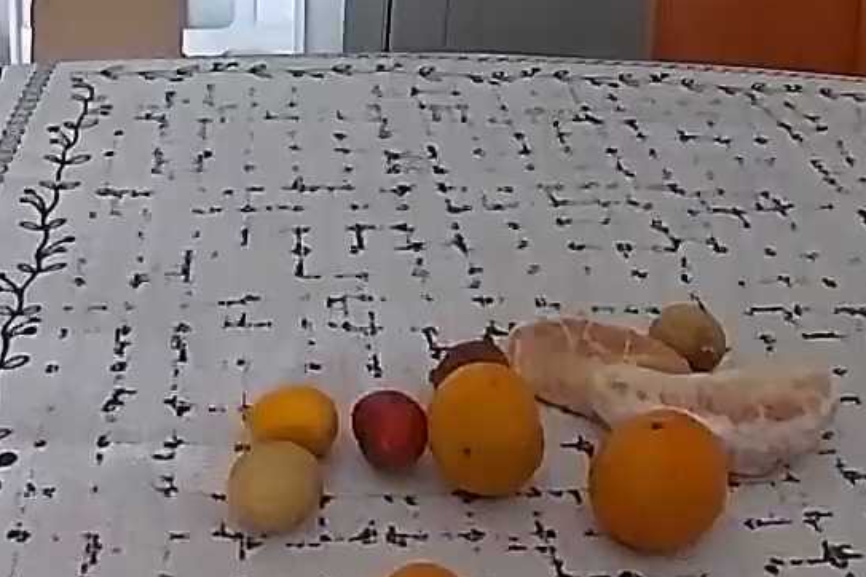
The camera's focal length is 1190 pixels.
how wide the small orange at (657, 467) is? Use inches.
1.6 in

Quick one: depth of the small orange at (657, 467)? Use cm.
33.3 cm

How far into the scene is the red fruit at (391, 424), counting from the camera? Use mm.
356 mm

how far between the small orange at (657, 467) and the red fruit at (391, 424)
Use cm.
8.1 cm

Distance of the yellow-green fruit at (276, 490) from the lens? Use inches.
13.0 in

